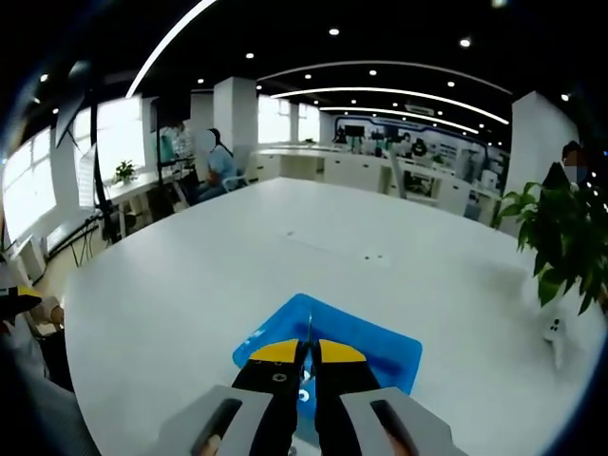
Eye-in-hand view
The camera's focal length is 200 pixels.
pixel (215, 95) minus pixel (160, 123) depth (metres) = 1.69
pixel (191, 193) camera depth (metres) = 1.89
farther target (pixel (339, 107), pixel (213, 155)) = pixel (339, 107)
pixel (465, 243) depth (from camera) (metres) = 0.48
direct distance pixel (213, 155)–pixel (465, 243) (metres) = 2.07
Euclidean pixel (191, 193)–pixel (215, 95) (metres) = 2.39
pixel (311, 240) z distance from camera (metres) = 0.48
